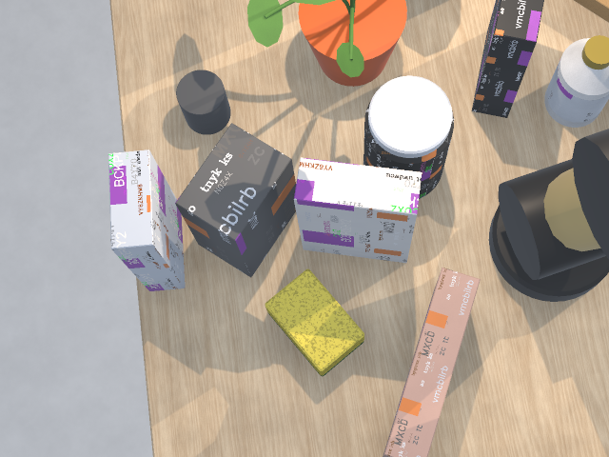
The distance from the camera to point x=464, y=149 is 110.0 centimeters.
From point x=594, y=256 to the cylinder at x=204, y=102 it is 41.8 centimeters.
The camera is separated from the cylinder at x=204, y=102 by 106.4 centimeters.
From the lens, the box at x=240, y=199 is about 93.9 centimeters away.
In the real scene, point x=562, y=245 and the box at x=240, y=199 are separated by 29.3 centimeters, point to point.
